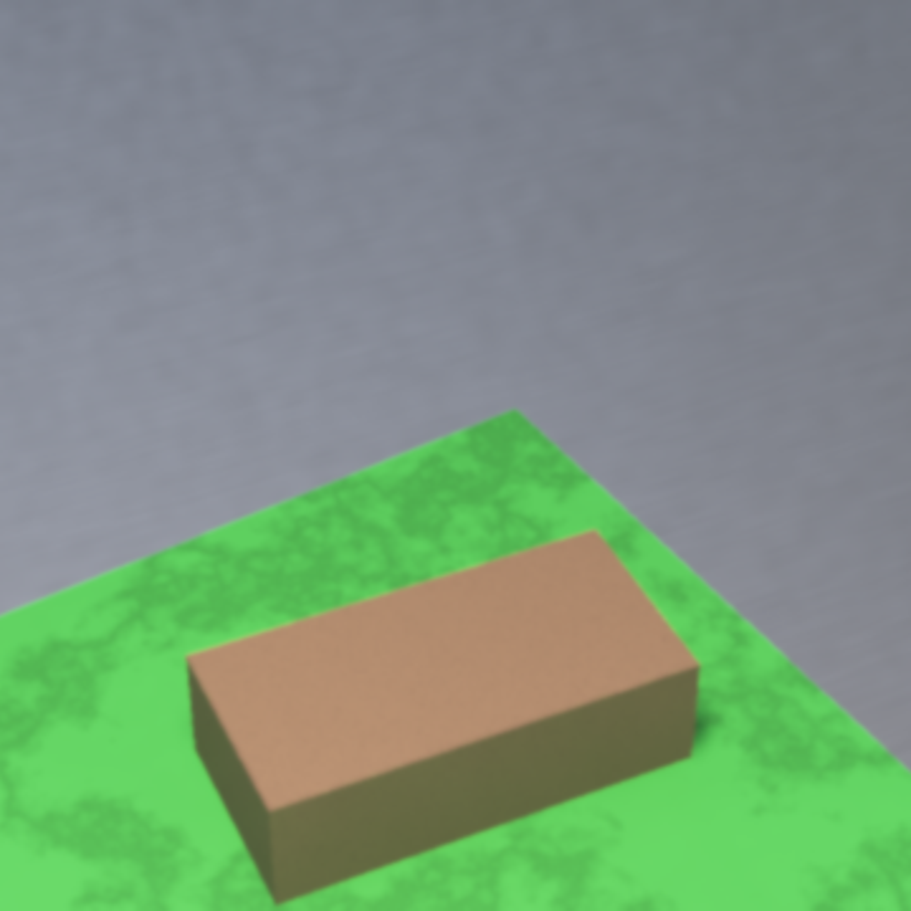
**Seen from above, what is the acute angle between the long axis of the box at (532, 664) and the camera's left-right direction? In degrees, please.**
about 25°

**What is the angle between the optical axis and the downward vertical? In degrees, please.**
about 51°

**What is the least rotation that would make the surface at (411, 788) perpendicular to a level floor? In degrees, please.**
about 0°

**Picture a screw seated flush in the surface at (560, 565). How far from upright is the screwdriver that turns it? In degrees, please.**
about 0°

